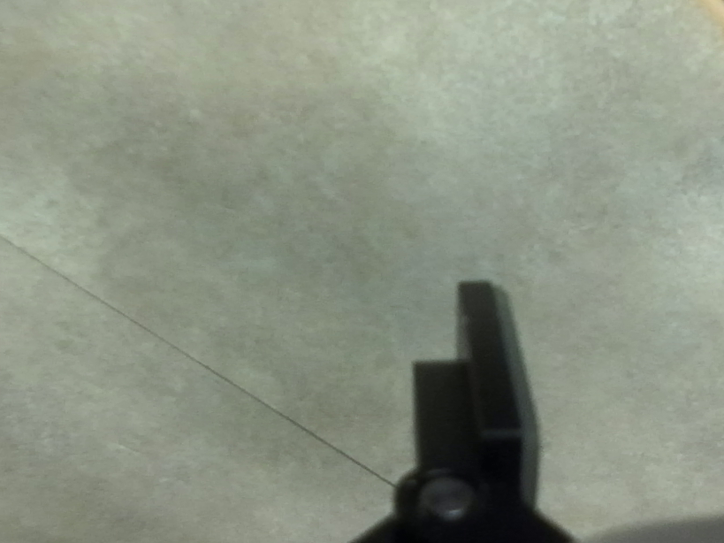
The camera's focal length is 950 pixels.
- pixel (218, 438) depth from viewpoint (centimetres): 29.8
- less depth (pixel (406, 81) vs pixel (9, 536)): pixel (406, 81)
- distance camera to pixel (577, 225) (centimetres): 25.2
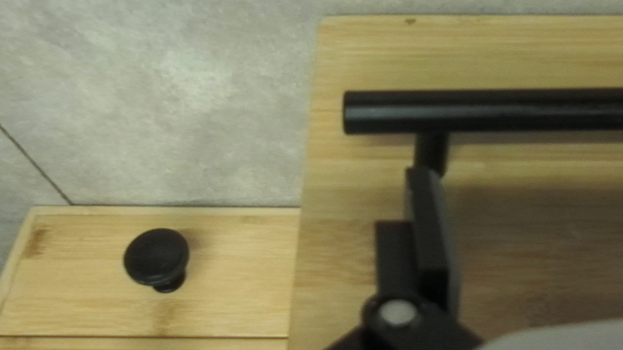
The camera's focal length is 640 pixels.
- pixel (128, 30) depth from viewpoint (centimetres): 27.2
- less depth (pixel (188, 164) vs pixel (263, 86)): pixel (263, 86)
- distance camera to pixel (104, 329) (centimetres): 33.3
